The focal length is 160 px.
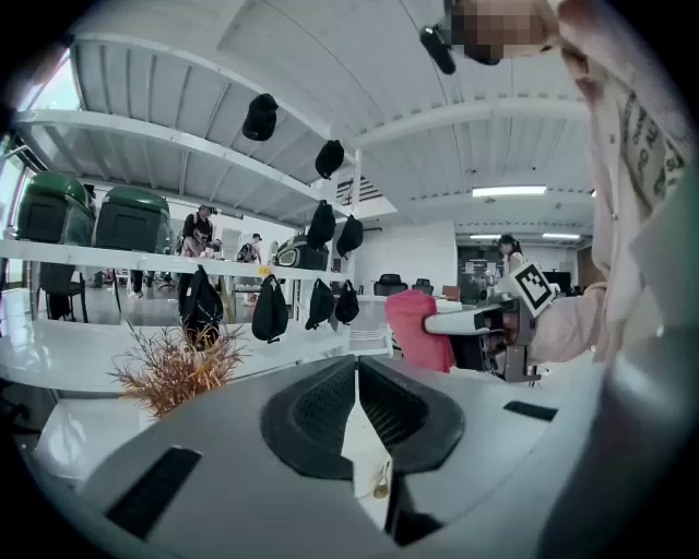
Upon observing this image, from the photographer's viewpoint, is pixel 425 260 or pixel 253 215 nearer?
pixel 253 215

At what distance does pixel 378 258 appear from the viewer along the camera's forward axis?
4628 mm

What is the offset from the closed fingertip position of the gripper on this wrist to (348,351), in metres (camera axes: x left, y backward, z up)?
(0.030, -0.990, -0.461)

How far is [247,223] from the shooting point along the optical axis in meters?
4.935

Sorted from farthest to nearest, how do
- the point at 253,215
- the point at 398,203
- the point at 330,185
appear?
the point at 398,203, the point at 330,185, the point at 253,215

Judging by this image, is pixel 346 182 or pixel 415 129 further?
pixel 346 182

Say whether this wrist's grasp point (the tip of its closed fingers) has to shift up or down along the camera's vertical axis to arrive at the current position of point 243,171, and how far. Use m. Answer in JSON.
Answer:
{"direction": "up", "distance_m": 0.509}

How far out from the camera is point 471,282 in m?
4.260

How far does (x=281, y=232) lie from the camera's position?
451.6 cm

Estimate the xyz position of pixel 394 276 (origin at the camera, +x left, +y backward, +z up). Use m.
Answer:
(-0.627, -2.374, 0.016)

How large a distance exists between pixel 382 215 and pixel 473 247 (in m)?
2.979

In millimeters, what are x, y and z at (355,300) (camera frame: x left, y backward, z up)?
(-22, -1033, -145)

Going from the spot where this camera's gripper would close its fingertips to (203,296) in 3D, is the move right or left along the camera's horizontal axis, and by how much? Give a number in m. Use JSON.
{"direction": "left", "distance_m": 0.464}

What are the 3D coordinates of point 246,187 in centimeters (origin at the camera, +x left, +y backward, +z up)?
(54.3, -70.0, 46.7)

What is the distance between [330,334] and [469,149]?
2.815 meters

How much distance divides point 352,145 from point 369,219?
2591 mm

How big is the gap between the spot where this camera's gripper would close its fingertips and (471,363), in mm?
205

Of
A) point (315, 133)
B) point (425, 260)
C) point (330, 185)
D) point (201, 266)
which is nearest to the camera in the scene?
point (201, 266)

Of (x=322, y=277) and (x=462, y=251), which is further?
(x=462, y=251)

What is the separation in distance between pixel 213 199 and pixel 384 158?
2347mm

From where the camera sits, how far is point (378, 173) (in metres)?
2.388

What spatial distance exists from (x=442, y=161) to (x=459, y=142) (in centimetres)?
43.8

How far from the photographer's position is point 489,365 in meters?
0.180

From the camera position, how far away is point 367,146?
177.3 centimetres

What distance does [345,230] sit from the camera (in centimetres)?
95.5

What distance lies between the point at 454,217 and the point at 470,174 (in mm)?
1865

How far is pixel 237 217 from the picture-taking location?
464.6 centimetres
